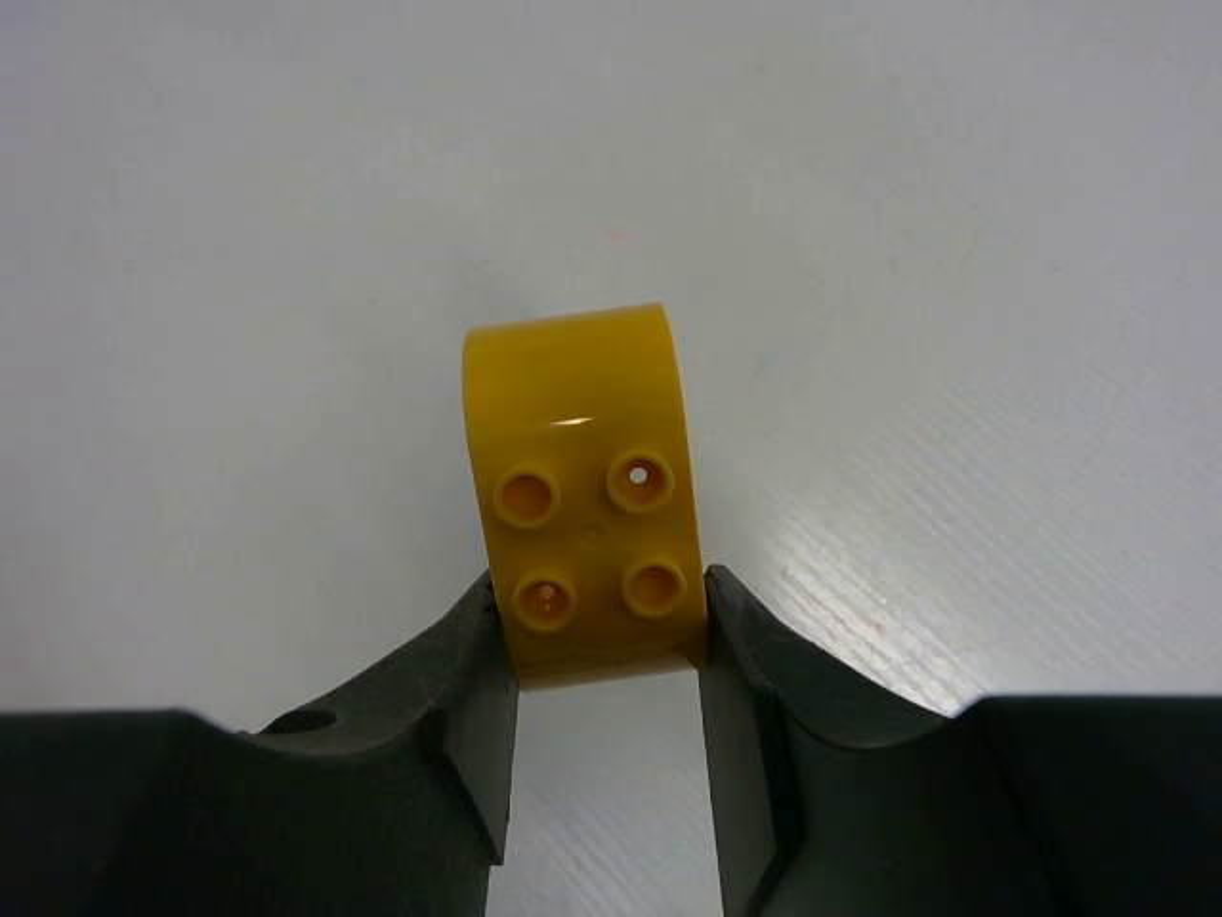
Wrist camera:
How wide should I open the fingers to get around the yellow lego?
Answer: Around 3.2cm across.
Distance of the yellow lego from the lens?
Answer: Around 11.1cm.
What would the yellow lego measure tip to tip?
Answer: close to 5.8cm
